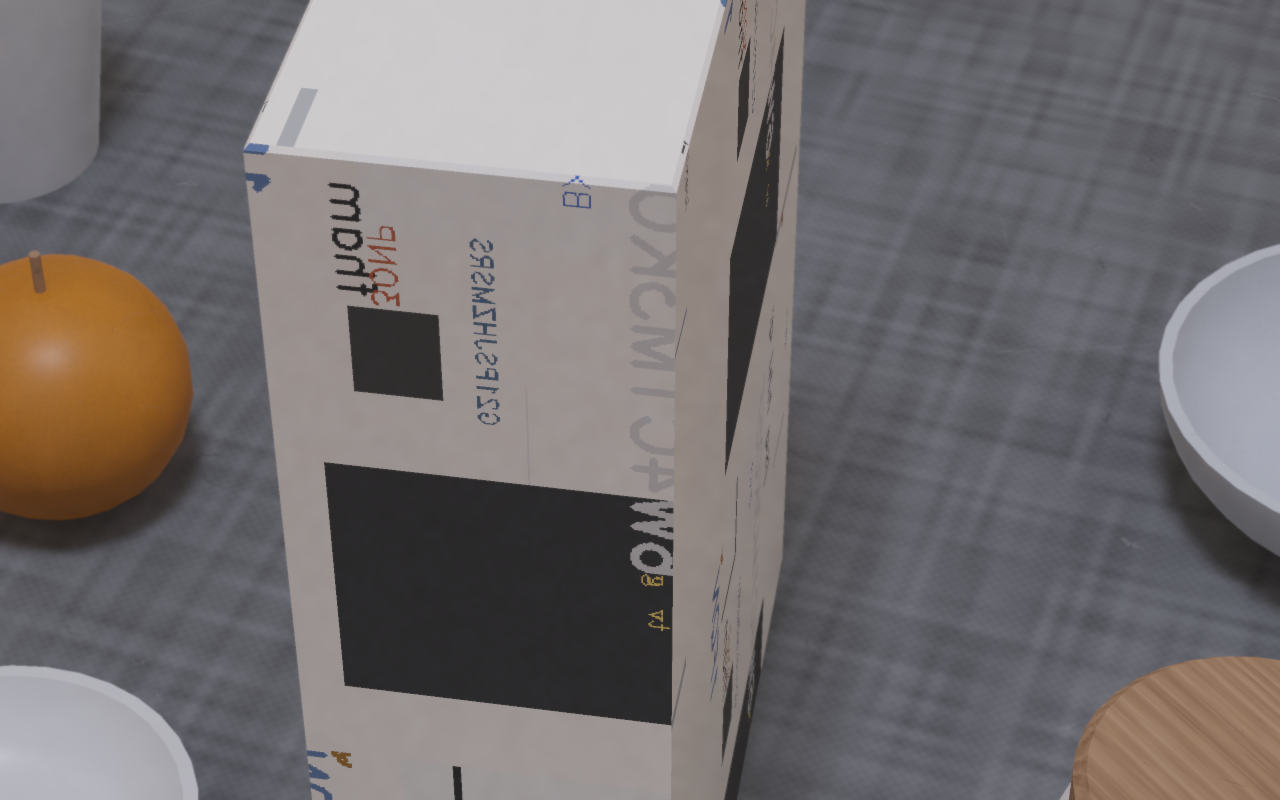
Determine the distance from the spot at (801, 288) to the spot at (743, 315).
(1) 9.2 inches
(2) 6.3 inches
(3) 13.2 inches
(1) 9.2 inches
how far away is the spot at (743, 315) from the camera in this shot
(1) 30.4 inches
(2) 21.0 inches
(2) 21.0 inches
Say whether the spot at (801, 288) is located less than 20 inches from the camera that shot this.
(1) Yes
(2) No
(2) No
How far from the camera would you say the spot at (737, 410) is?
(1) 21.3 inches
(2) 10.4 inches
(1) 21.3 inches
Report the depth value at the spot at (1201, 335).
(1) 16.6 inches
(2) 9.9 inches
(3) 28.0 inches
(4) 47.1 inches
(3) 28.0 inches
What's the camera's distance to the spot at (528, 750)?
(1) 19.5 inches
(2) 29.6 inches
(1) 19.5 inches
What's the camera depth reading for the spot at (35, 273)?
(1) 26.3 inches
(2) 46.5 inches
(1) 26.3 inches
